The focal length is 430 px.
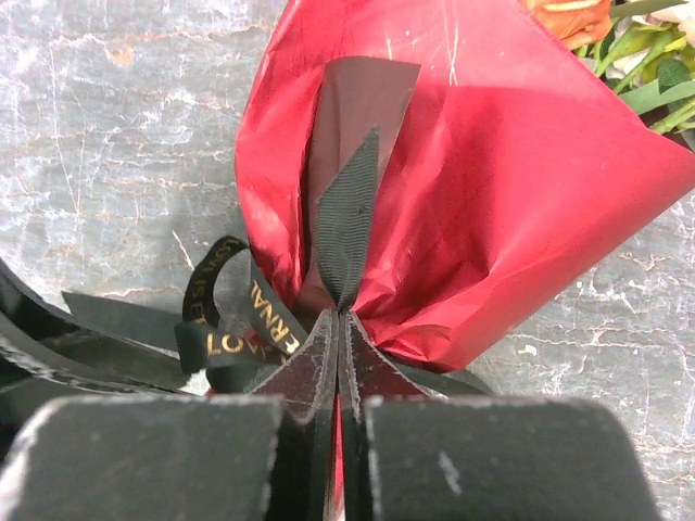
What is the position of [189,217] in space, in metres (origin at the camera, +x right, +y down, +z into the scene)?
(-0.110, -0.031, 0.299)

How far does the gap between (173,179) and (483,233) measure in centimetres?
21.6

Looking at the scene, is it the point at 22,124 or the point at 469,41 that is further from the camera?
the point at 22,124

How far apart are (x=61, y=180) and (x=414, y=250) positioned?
0.876 feet

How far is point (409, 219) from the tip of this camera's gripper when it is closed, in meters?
0.093

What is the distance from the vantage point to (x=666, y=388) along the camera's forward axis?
260 mm

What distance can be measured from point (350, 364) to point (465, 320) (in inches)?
5.20

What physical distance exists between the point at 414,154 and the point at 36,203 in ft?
0.924

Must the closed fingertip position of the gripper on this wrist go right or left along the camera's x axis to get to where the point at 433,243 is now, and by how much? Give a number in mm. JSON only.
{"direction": "right", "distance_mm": 49}

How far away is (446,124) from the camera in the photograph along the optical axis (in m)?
0.225

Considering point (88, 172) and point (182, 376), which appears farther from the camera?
point (88, 172)

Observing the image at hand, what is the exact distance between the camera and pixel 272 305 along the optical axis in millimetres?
213

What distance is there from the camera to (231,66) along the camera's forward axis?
11.73 inches

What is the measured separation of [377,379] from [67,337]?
0.170 metres

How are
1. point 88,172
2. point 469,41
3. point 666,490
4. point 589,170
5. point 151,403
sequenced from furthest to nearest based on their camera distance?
point 88,172, point 666,490, point 469,41, point 589,170, point 151,403

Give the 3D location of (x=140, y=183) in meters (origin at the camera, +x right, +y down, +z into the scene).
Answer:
(-0.147, -0.056, 0.304)

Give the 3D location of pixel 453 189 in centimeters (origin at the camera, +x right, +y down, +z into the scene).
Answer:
(5.7, -3.8, 22.5)

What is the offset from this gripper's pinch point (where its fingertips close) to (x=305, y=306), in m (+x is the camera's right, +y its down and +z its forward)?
(-0.019, 0.003, 0.073)

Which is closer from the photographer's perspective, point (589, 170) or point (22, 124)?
point (589, 170)

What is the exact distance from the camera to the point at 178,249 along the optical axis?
0.299 meters

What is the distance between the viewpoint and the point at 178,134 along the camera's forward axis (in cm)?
30.1

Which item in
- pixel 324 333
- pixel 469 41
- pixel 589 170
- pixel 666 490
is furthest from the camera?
pixel 666 490

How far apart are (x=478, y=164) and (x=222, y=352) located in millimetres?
157

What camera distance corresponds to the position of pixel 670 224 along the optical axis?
0.859ft

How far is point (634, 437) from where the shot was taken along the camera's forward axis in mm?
261

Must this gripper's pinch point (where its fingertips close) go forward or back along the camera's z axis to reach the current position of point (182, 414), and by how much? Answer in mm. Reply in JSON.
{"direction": "back", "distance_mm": 116}

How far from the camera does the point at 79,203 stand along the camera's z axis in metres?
0.309
